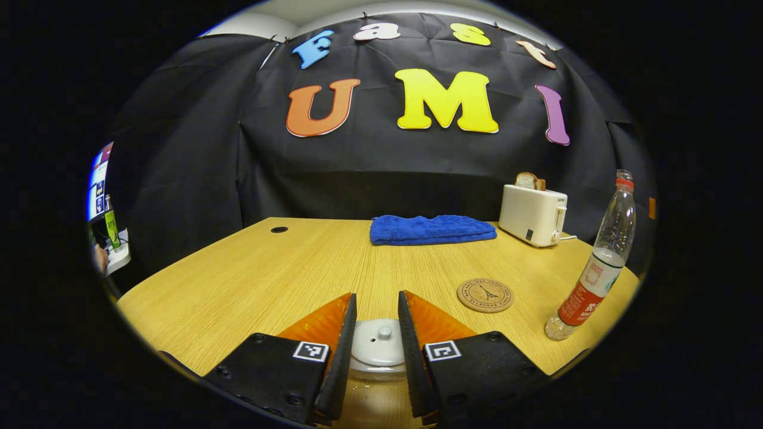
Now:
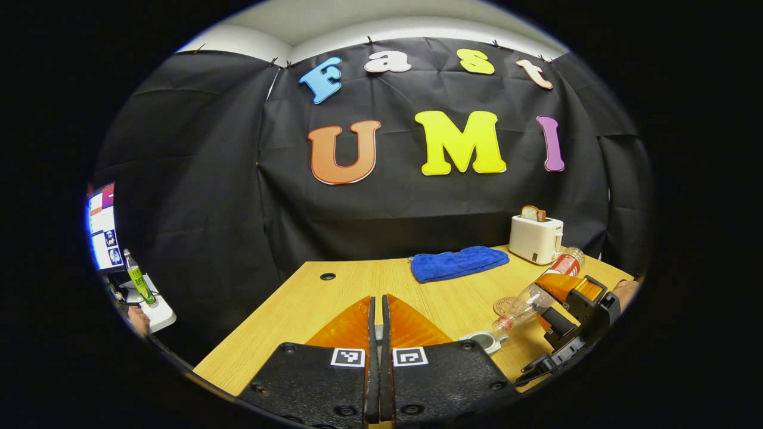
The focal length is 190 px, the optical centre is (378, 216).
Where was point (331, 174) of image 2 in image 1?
[303, 127]
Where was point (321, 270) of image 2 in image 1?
[277, 224]
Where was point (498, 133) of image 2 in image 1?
[490, 93]
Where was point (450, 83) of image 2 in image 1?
[440, 48]
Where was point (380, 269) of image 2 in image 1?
[337, 227]
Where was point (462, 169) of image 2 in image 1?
[445, 125]
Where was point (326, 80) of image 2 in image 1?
[316, 48]
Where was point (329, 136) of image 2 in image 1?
[308, 94]
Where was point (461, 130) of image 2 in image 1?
[446, 86]
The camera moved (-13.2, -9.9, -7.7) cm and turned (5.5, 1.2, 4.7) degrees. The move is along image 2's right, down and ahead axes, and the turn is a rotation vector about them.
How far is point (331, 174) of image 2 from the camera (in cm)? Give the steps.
Same point in image 1: (303, 127)
Lens distortion: too large to triangulate
Estimated depth ≈ 69.4 cm
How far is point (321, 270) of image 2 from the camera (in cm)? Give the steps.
Same point in image 1: (277, 224)
Lens distortion: too large to triangulate
Estimated depth ≈ 62.6 cm
